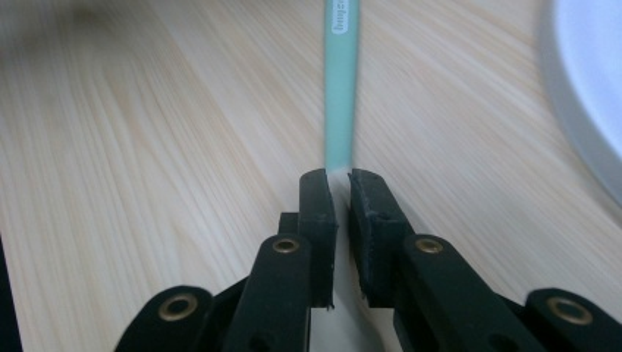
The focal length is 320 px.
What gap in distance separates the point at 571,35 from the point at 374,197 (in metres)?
0.100

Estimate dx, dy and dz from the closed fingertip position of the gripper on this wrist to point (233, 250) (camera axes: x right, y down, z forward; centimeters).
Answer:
(-3.6, 1.8, 0.3)

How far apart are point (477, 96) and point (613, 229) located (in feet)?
0.201

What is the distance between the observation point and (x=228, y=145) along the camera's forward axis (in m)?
0.132

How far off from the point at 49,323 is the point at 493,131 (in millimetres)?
178

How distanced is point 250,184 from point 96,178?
0.228 ft

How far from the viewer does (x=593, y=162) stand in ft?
0.343

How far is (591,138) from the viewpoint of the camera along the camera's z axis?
0.339 feet

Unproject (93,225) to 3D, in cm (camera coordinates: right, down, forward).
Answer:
(-8.7, 2.0, 12.7)

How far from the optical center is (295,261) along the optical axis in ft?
0.211

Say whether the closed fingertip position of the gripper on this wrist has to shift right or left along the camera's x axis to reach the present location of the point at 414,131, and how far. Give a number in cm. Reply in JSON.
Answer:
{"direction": "right", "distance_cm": 3.1}

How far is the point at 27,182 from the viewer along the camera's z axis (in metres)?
0.140

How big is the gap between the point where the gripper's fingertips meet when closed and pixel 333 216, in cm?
3.7

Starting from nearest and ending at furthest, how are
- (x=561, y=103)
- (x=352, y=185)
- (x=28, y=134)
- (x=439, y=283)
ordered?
(x=439, y=283) < (x=352, y=185) < (x=561, y=103) < (x=28, y=134)

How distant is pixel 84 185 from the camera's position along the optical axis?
0.135m

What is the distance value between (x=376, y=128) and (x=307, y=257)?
0.242ft

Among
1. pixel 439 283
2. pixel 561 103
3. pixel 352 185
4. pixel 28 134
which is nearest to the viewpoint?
pixel 439 283

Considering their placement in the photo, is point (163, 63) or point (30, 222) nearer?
point (30, 222)

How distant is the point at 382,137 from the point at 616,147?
0.071 metres

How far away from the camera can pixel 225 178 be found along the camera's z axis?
127 millimetres

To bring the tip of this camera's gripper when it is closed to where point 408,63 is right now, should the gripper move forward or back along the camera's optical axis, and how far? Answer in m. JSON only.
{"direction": "forward", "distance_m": 0.020}

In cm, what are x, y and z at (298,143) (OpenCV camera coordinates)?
(-0.4, -1.3, 12.7)

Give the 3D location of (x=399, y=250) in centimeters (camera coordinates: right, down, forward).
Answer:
(2.0, 1.6, 7.1)

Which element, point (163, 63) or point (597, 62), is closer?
point (597, 62)

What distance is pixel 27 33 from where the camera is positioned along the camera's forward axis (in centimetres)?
17.7

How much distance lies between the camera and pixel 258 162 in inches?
5.00

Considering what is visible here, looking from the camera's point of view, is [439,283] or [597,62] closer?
[439,283]
